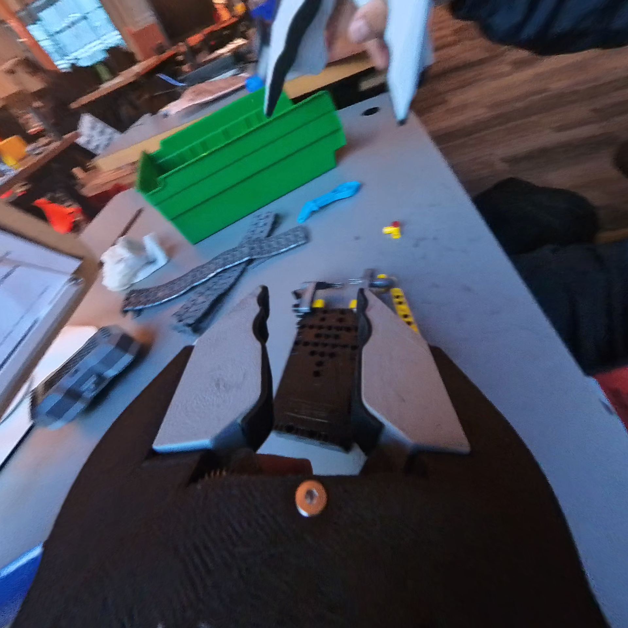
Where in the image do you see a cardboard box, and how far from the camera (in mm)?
(34,288), 280 mm

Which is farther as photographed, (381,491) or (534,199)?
(534,199)

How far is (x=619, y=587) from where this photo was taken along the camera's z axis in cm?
11.5

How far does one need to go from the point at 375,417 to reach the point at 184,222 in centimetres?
41.4

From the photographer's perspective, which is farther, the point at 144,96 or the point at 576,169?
the point at 576,169

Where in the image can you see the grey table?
(442, 340)

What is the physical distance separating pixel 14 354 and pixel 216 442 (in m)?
0.301

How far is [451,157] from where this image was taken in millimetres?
1477

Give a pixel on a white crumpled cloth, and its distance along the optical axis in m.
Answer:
(129, 258), 0.391 m

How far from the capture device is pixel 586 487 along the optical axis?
136 millimetres

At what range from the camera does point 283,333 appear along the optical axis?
0.847ft

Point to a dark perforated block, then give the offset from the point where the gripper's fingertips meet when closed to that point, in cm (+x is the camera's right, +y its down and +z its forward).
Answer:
(322, 367), offset (0.7, 5.4, 4.3)

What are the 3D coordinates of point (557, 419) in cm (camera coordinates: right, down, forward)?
(14.4, 6.3, 15.6)

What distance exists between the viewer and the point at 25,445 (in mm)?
274

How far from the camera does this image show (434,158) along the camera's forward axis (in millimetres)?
357

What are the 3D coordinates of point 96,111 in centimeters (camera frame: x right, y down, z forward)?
(-221.8, -207.1, 269.2)

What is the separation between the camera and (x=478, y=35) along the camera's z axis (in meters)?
2.515

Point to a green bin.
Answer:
[244,170]

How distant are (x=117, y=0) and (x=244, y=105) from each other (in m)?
7.086

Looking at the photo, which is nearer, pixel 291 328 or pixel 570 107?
pixel 291 328

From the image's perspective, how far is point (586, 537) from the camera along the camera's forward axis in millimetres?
127

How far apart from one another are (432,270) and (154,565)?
10.24 inches
